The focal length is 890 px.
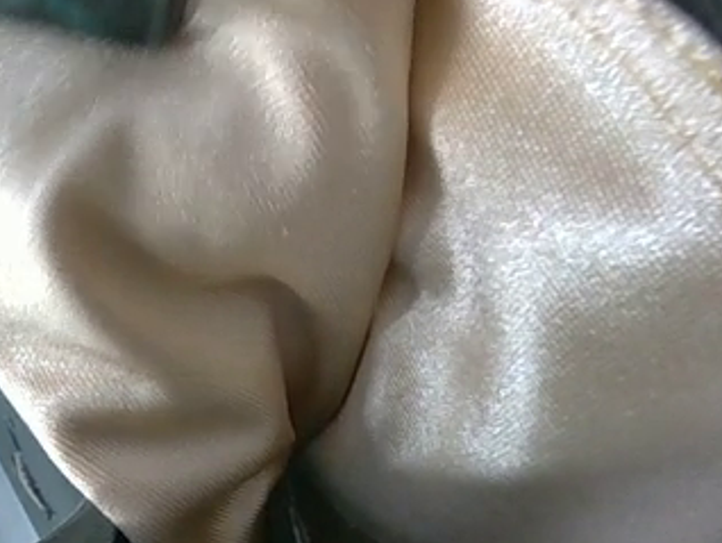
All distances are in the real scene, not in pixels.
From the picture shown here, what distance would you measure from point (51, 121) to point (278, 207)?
2.4 centimetres

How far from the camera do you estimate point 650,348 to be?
0.269ft

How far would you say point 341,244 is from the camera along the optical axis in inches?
3.70

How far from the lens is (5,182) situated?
8.7 centimetres

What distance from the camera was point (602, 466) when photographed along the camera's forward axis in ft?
0.299

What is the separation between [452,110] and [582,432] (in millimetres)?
34

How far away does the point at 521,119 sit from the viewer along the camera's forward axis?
81 millimetres

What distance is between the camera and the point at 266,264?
0.303 feet

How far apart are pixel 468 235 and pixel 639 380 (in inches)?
0.84

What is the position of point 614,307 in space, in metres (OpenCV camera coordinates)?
(0.022, 0.003, 0.082)

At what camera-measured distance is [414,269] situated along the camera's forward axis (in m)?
0.099

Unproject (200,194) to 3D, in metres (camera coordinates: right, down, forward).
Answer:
(-0.016, -0.008, 0.087)

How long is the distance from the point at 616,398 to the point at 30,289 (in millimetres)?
59

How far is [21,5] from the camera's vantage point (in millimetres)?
73

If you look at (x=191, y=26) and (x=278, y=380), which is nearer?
(x=191, y=26)

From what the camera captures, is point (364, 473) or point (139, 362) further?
point (364, 473)

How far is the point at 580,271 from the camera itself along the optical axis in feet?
0.271

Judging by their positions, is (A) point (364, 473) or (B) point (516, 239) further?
(A) point (364, 473)

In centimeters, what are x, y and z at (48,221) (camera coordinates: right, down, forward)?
(-3.1, -0.5, 8.6)

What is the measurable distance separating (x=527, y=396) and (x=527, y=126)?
28 mm
